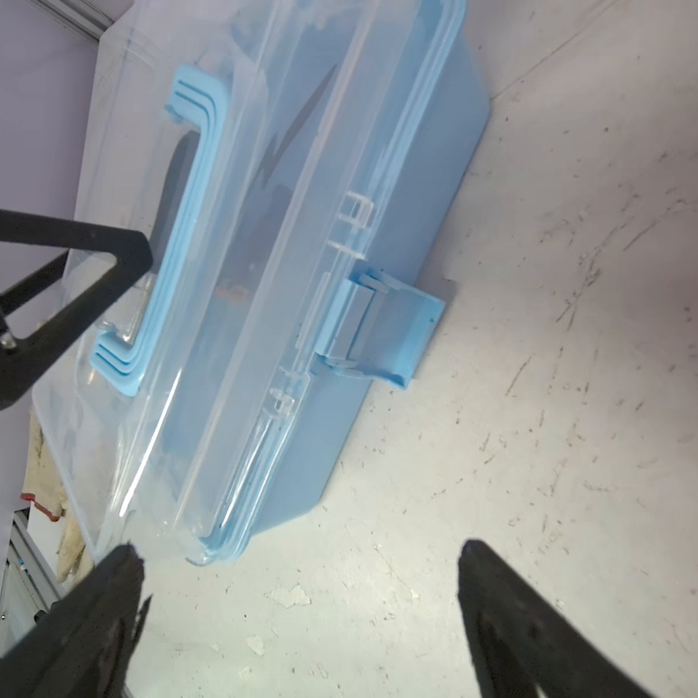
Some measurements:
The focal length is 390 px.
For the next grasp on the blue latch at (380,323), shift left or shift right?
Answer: Right.
